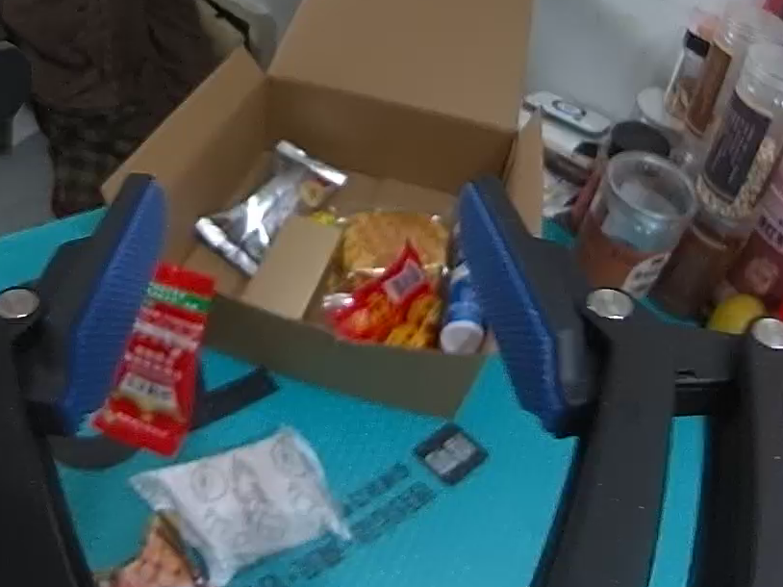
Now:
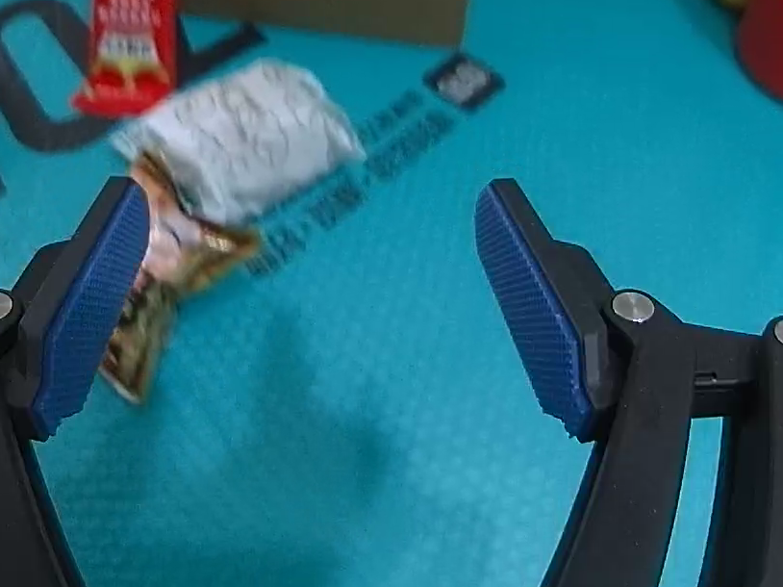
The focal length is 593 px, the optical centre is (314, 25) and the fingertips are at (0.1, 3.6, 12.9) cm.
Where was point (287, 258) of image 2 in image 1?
out of view
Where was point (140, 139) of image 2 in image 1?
[158, 497]
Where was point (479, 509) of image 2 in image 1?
out of view
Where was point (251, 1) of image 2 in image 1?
[268, 356]
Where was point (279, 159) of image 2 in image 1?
[277, 536]
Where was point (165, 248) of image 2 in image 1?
out of view
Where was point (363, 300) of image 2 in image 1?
out of view
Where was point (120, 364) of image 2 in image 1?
out of view
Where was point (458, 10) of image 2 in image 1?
[457, 394]
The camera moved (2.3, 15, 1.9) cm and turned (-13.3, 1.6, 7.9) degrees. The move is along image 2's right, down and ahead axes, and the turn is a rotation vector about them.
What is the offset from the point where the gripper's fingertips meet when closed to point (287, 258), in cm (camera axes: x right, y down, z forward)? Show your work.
In image 1: out of view, so can't triangulate
Estimated depth ≈ 25.2 cm
Right of the camera ≈ -1.2 cm
Down from the camera ≈ 10.5 cm
Offset = (right, down, depth) − fingertips = (-1.2, 10.5, 25.2) − (0.1, 3.6, 12.9) = (-1.3, 6.9, 12.3) cm
Between the fingers? no
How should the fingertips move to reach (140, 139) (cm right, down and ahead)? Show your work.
In image 1: (158, 497)
Lens distortion: too large to triangulate
Estimated depth ≈ 26.3 cm
Right of the camera ≈ -8.1 cm
Down from the camera ≈ 5.3 cm
Offset = (right, down, depth) − fingertips = (-8.1, 5.3, 26.3) − (0.1, 3.6, 12.9) = (-8.2, 1.7, 13.4) cm
Between the fingers? no
